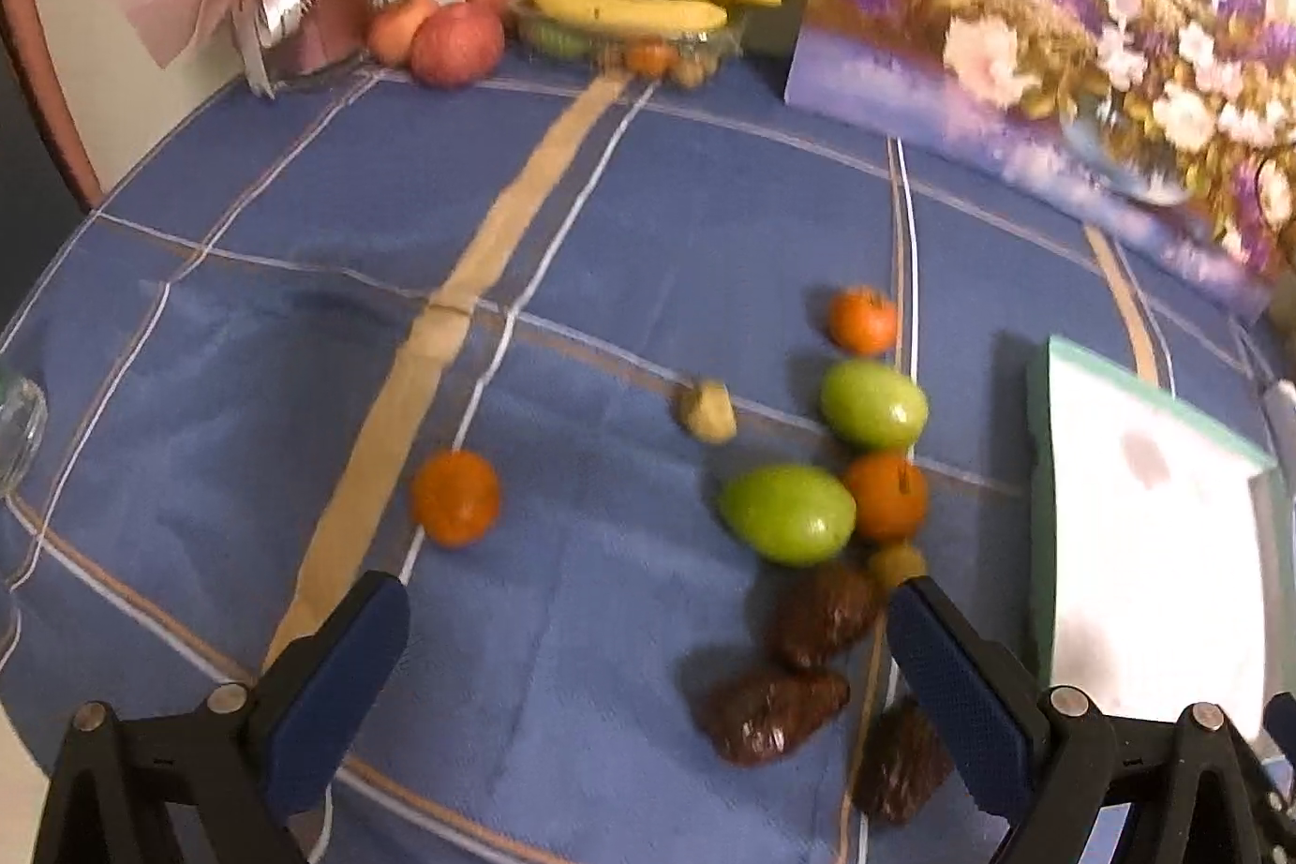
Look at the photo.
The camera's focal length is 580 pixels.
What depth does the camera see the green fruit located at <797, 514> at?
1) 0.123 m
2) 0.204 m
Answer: 2
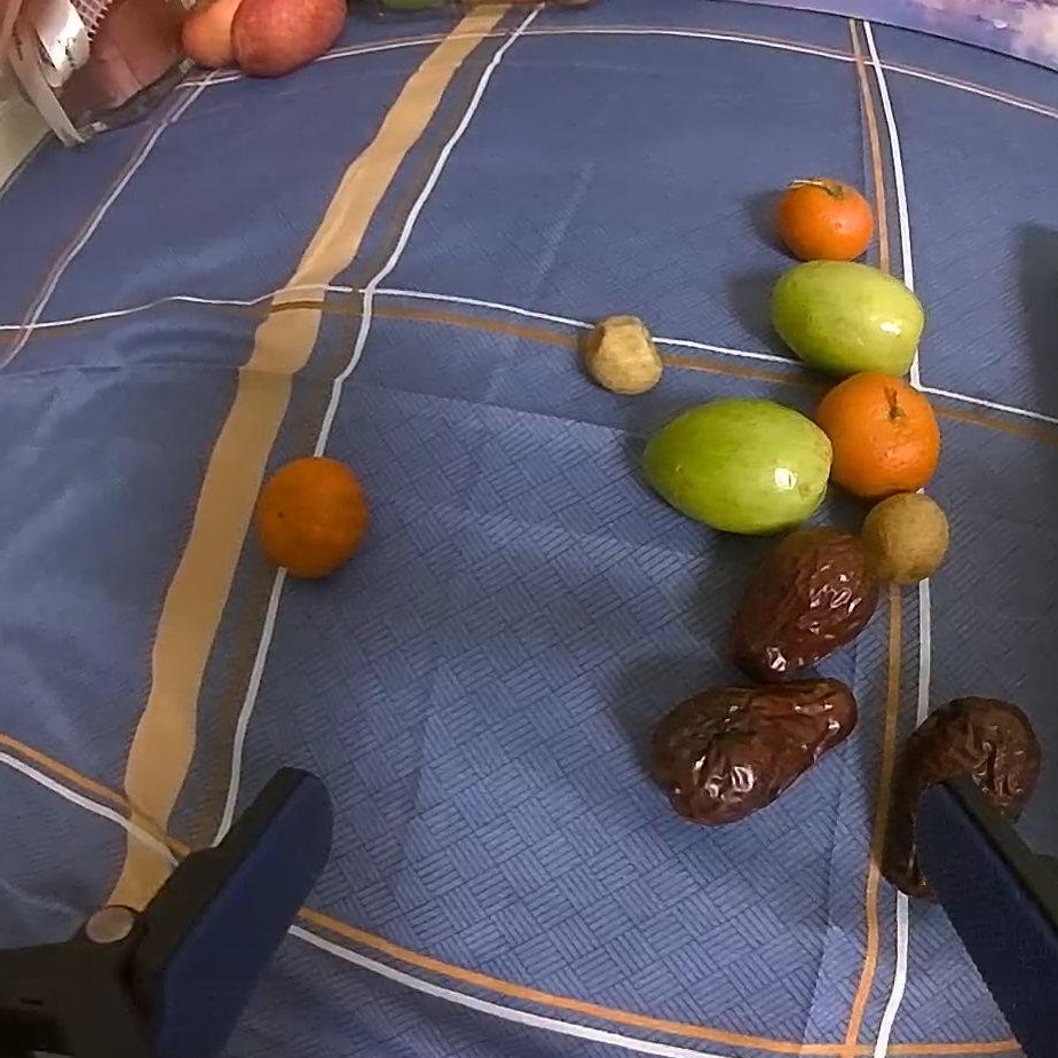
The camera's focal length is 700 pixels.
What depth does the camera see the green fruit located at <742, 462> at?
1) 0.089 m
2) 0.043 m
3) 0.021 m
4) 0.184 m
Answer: 4
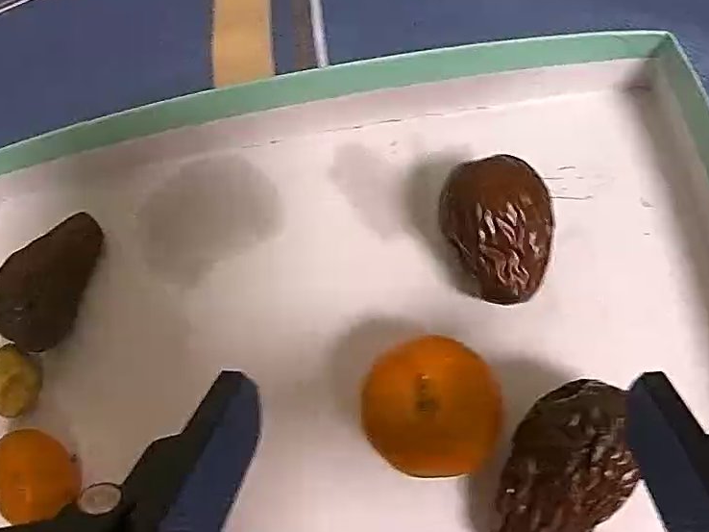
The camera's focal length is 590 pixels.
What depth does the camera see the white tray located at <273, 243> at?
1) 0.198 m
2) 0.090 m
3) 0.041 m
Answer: 1
